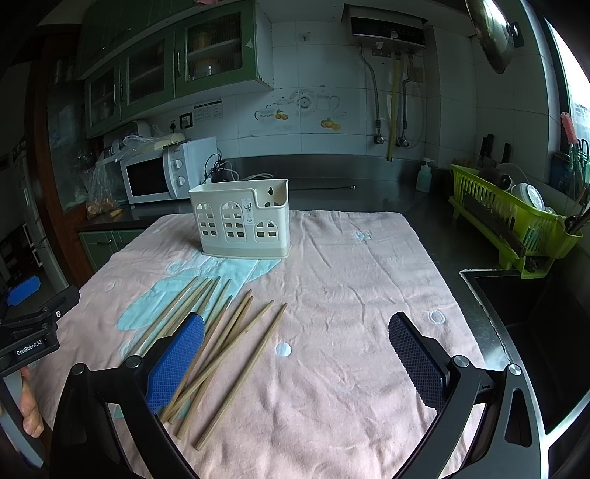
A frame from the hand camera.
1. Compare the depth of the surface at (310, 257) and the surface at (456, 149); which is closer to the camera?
surface at (310, 257)
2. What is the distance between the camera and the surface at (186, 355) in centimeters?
8.8
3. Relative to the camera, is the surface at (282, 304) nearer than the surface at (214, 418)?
no
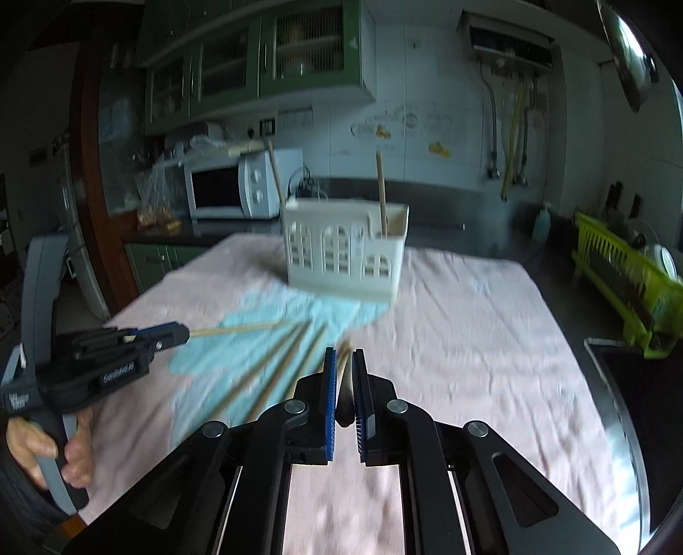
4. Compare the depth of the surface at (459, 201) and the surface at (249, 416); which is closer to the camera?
surface at (249, 416)
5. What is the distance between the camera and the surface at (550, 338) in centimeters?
31.6
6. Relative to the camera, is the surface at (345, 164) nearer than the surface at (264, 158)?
no
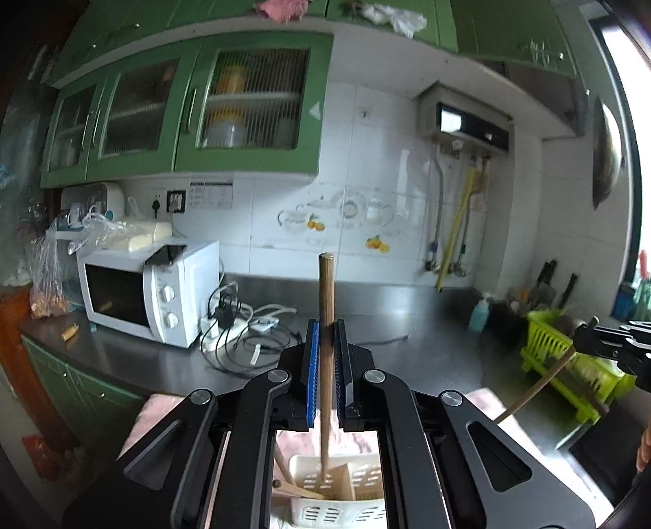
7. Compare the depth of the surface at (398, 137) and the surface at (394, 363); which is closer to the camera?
surface at (394, 363)
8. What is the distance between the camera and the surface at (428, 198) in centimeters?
91.6
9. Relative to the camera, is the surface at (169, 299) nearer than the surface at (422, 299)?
yes
